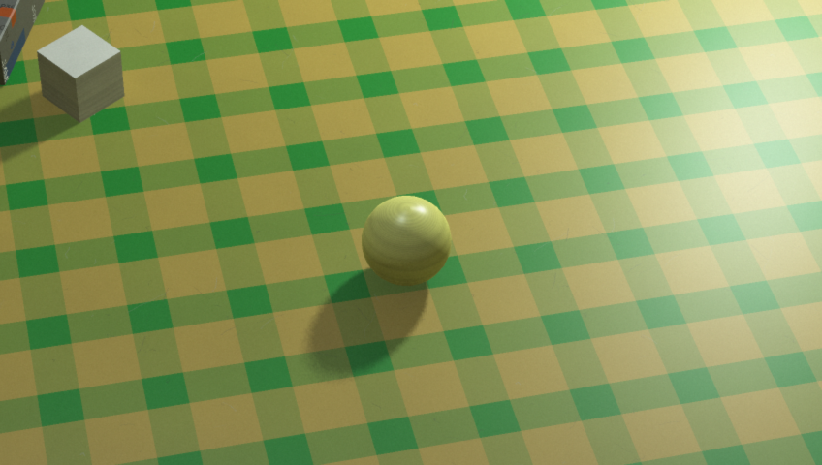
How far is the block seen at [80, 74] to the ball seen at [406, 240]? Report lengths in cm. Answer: Roughly 19.1 centimetres.
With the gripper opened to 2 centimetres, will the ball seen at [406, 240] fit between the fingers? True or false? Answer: False.
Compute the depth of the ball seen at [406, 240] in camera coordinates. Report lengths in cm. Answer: Roughly 89.8 centimetres.
